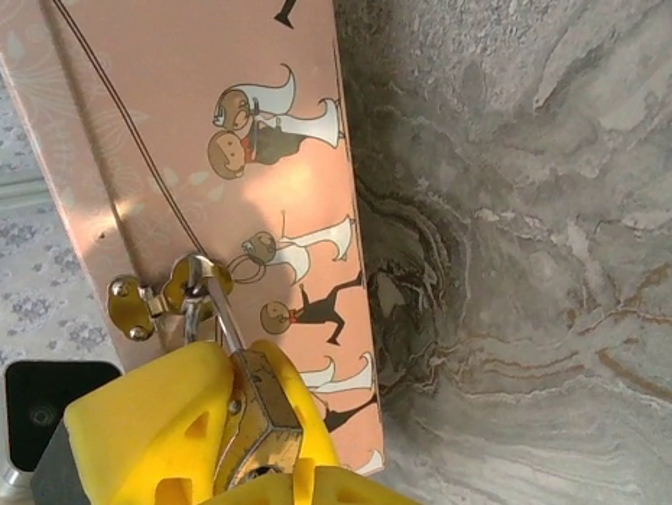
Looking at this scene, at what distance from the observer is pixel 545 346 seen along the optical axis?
0.152 m

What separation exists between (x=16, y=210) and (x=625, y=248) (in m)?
0.841

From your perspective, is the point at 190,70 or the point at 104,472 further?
the point at 190,70

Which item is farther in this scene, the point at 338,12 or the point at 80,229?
the point at 338,12

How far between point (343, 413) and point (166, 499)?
98 mm

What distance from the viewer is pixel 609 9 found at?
0.117 m

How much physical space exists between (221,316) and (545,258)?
83 millimetres

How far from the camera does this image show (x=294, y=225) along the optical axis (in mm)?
165

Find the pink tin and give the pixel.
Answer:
[191, 115]

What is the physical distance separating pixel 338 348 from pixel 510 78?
0.311 ft

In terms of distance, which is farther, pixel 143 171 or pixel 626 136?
pixel 143 171

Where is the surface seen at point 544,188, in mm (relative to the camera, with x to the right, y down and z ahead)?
(50, -15, 142)

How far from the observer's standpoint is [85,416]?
116 mm

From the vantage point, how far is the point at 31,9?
0.397 ft

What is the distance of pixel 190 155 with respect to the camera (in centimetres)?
14.5

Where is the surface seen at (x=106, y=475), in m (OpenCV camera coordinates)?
(-0.044, 0.043, 0.103)

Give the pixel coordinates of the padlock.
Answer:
[257,431]

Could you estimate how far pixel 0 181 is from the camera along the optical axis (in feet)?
2.519

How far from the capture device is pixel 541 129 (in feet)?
0.457
